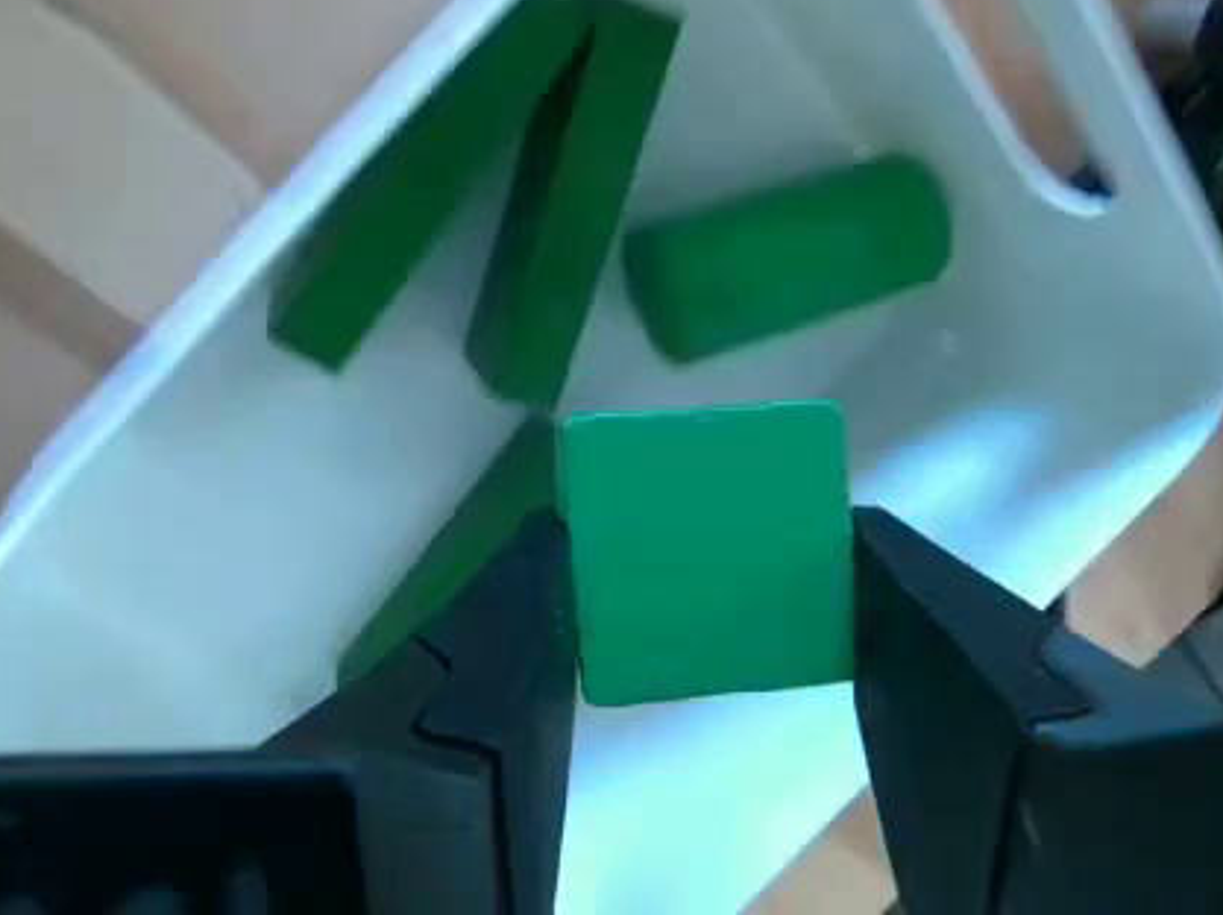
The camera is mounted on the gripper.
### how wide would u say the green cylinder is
2.9 centimetres.

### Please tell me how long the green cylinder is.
6.7 centimetres.

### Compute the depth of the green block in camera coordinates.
9.7 centimetres.

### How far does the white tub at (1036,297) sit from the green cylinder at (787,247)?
5.5 centimetres.

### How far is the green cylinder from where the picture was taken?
19.1 centimetres.

